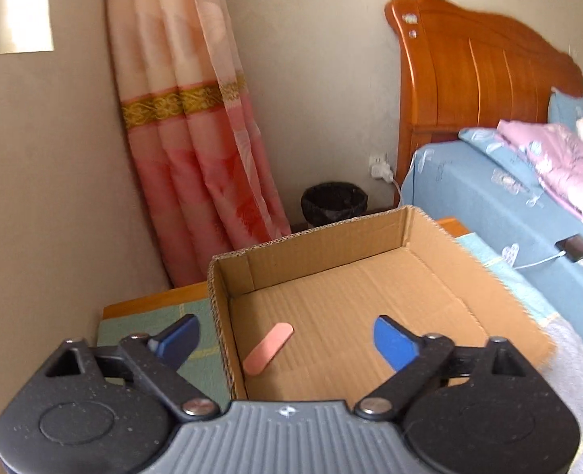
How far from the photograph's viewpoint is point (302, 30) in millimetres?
884

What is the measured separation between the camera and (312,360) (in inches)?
10.18

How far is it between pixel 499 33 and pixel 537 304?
4.547ft

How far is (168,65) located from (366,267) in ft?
1.848

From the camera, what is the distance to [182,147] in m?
0.622

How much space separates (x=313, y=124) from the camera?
1.092 m

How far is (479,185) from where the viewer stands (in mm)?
775

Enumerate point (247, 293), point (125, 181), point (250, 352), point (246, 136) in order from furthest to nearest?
point (246, 136) > point (125, 181) > point (247, 293) > point (250, 352)

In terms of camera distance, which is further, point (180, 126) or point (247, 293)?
point (180, 126)

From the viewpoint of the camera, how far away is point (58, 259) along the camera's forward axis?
0.269m

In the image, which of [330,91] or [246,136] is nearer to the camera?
[246,136]

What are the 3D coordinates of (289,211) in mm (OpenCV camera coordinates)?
(-8, -105, 1234)

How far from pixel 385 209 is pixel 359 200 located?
0.926ft

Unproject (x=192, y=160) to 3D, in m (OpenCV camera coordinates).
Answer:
(-0.226, -0.176, 0.648)

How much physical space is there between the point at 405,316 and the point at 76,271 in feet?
1.282

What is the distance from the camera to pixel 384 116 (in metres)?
1.144

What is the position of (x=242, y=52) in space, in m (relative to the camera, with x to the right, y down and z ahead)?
(-0.165, -0.632, 0.880)

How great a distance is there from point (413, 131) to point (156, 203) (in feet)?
2.945

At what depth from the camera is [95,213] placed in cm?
39.7

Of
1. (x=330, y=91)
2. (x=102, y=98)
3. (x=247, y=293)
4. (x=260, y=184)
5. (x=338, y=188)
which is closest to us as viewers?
(x=247, y=293)

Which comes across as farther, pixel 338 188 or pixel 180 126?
pixel 338 188

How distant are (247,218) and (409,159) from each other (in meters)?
0.701

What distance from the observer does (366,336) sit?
10.83 inches
